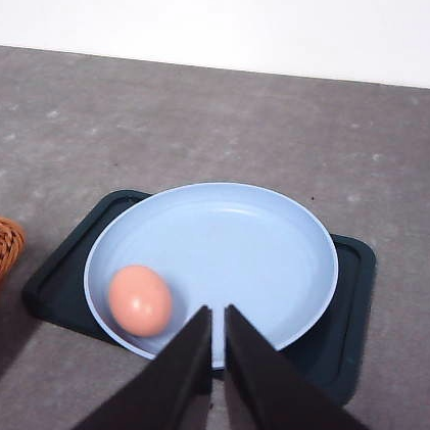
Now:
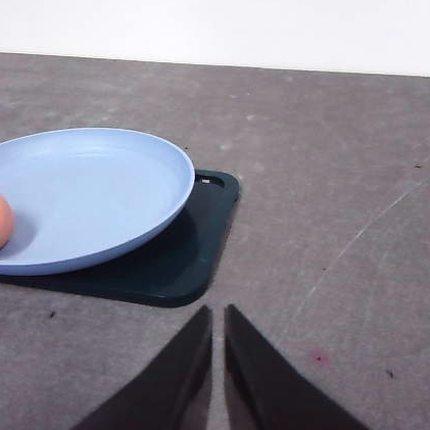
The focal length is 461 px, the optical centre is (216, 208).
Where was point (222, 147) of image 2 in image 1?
[350, 199]
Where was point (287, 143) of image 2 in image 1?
[420, 197]
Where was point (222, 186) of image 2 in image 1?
[357, 258]
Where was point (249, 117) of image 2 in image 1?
[376, 158]
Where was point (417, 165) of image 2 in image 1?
out of view
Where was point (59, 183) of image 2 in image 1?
[198, 244]
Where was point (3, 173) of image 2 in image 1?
[147, 230]
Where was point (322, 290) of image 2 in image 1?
out of view
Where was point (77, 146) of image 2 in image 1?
[211, 201]
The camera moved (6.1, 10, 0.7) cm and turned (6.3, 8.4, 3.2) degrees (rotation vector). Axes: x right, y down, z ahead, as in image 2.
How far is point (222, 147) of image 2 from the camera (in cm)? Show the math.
Match in image 1: (350, 199)
Lens distortion: small
Corrected for the turn = (350, 199) rotated by (-6.3, -8.4, -3.2) degrees = (280, 244)
Parallax in y = 244 − 147 = 97 px
Pixels from centre = 244 − 208 = 36 px
Depth = (focal length × move down − pixels from centre × move ahead) / parallax = (461 × 10 − 36 × 0.7) / 97 = (4610 − 25.2) / 97 = 4584.8 / 97 = 47.3 cm
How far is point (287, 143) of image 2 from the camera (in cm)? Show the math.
Match in image 1: (420, 197)
Lens distortion: small
Corrected for the turn = (420, 197) rotated by (-6.3, -8.4, -3.2) degrees = (344, 238)
Parallax in y = 238 − 143 = 95 px
Pixels from centre = 238 − 208 = 30 px
Depth = (focal length × move down − pixels from centre × move ahead) / parallax = (461 × 10 − 30 × 0.7) / 95 = (4610 − 21) / 95 = 4589 / 95 = 48.3 cm
